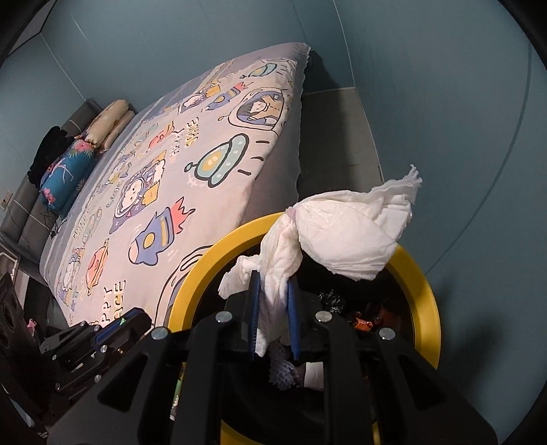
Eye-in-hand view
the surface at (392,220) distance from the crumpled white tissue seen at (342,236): 1.1 inches
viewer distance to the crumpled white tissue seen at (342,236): 3.9 inches
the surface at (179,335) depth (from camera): 2.7 inches
